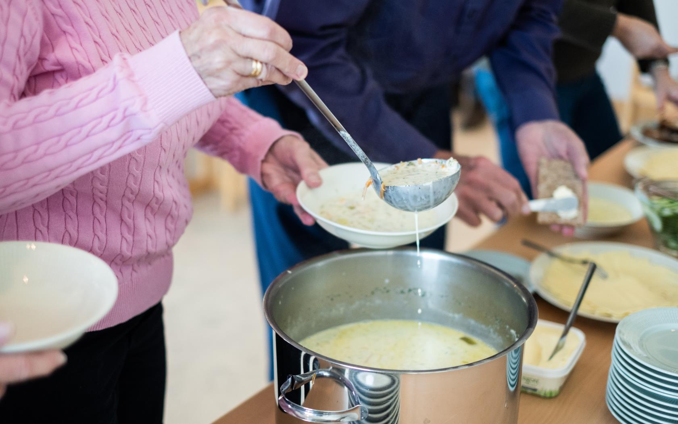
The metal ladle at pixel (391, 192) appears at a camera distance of 1.103 metres.
